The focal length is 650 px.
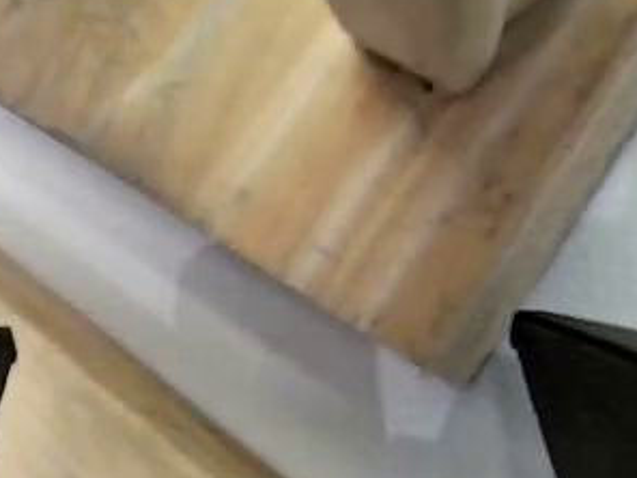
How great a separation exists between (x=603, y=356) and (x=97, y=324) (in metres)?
0.096

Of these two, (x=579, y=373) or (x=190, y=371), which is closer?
(x=579, y=373)

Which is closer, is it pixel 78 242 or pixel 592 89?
pixel 592 89

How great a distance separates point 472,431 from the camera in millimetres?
108

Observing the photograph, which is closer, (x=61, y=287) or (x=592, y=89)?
(x=592, y=89)

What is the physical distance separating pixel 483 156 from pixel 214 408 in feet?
0.213

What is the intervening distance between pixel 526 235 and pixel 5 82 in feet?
0.353

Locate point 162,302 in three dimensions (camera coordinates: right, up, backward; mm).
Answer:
(-32, -13, -129)

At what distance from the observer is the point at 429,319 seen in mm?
97

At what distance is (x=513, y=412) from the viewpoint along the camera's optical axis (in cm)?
10.8

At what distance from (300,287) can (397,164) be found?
24 mm

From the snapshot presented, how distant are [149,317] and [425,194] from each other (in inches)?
2.41

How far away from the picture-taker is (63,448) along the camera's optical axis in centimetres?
10.6

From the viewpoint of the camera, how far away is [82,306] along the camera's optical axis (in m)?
0.136

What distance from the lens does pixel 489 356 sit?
110 mm

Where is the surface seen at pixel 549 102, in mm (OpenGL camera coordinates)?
(31, 19, -100)

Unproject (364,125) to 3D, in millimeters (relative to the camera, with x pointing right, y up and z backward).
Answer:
(7, 17, -107)

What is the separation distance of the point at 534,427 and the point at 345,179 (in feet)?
0.161

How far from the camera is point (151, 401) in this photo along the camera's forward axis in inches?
4.43

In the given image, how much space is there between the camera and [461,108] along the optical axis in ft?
0.338

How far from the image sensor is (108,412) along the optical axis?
4.13 inches
